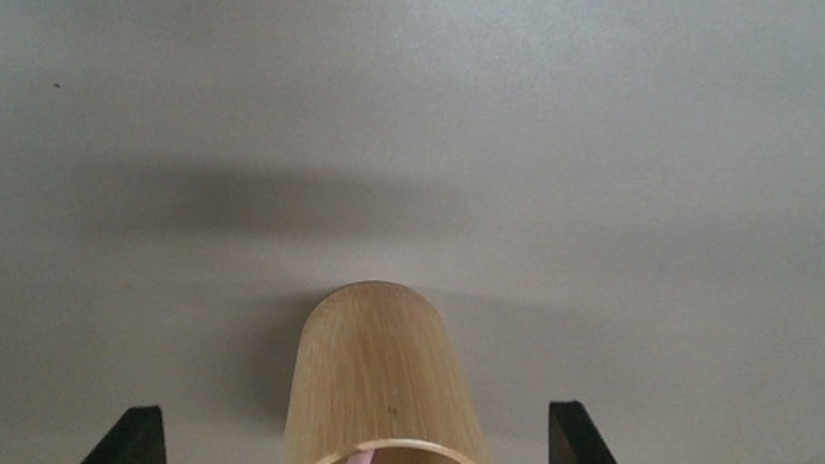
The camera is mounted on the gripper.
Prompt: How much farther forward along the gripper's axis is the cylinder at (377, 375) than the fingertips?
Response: roughly 89 millimetres

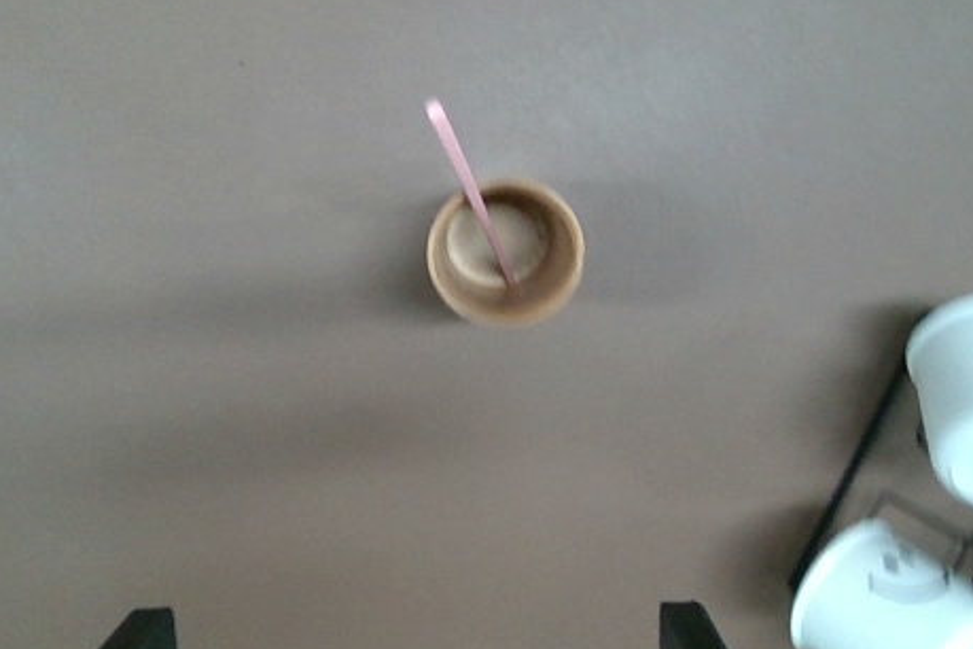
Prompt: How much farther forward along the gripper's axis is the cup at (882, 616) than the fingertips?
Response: roughly 280 millimetres

